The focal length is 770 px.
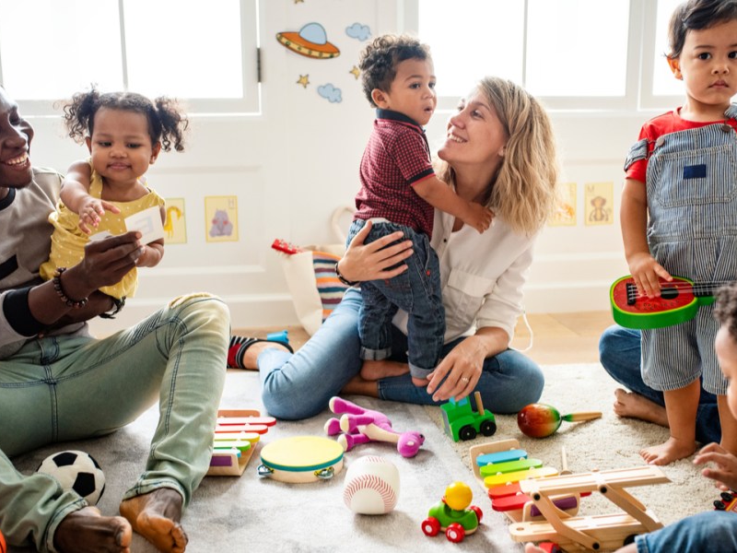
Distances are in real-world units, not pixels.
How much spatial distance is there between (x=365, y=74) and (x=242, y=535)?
3.97ft

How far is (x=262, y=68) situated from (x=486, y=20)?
36.9 inches

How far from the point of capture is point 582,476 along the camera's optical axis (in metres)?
1.33

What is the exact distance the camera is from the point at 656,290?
1619 millimetres

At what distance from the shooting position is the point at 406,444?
175cm

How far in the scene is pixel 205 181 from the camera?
3022mm

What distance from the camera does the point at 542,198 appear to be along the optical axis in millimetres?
1899

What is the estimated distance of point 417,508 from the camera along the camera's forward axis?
152cm

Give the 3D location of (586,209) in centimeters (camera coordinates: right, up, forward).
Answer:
(92, 28, 326)

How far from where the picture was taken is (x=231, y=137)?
9.84 feet

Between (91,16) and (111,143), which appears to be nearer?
(111,143)

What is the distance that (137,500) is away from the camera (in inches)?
54.1

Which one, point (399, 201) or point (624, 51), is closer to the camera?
point (399, 201)

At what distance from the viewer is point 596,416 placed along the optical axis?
1.96 m

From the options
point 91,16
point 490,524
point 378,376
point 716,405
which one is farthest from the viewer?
point 91,16

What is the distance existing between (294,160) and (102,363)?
61.5 inches

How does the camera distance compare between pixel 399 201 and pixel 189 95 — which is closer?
pixel 399 201

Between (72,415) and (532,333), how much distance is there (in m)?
1.67

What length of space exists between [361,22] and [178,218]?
105 centimetres

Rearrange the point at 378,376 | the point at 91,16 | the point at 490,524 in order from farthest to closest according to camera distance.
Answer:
the point at 91,16, the point at 378,376, the point at 490,524

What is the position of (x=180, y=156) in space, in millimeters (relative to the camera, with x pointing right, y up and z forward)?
(-723, 462, 2966)

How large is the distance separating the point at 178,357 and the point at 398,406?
2.30ft

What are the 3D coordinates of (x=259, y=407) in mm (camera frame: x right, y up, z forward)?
(-305, -366, 2155)
